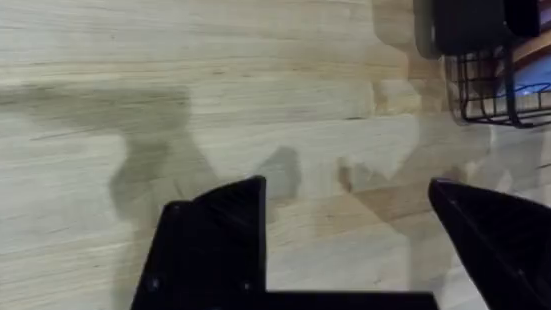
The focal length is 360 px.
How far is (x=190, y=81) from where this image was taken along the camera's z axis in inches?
14.29

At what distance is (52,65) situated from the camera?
0.310 m

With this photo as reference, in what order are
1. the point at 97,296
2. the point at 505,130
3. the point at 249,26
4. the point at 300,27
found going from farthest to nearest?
the point at 505,130 > the point at 300,27 > the point at 249,26 > the point at 97,296

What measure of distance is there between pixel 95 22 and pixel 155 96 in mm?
81

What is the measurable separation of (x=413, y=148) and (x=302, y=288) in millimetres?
237

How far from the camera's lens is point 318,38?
16.90 inches

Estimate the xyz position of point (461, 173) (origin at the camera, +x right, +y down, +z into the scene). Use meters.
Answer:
(0.271, 0.027, 0.538)

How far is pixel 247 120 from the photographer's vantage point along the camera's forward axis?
0.390 m

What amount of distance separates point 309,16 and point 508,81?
0.248 metres

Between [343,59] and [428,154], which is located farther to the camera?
[428,154]

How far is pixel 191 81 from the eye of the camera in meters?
0.364

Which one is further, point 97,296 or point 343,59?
point 343,59

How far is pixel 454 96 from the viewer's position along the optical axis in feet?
1.738

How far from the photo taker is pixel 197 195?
0.366 m

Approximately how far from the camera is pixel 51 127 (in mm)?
309

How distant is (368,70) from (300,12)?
113mm

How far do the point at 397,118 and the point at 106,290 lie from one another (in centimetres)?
39.2

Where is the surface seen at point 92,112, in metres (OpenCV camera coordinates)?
(-0.164, -0.038, 0.324)

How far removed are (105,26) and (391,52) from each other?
0.338m

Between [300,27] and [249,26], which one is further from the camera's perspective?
[300,27]

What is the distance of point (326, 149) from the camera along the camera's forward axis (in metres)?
0.435

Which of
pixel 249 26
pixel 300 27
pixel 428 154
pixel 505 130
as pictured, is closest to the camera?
pixel 249 26

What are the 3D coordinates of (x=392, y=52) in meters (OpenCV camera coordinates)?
(0.151, -0.132, 0.478)
